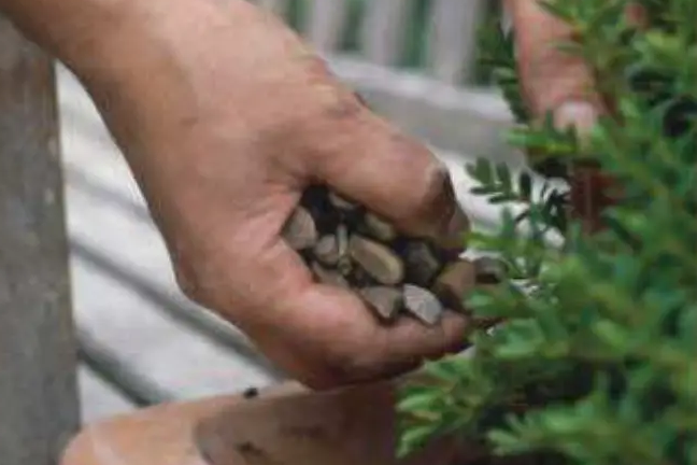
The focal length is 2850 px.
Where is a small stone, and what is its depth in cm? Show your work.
Location: (377, 261)
Opposite edges: (350, 239), (402, 280)
Apparent span = sqrt((402 - 350)^2 + (280 - 239)^2) = 66 px
True span ≈ 2.1 cm
Depth = focal length * true span / apparent span = 2850 * 2.1 / 66 = 90.7 cm
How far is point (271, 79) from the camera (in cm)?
88.1
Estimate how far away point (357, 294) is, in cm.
89.0
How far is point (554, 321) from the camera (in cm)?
74.6
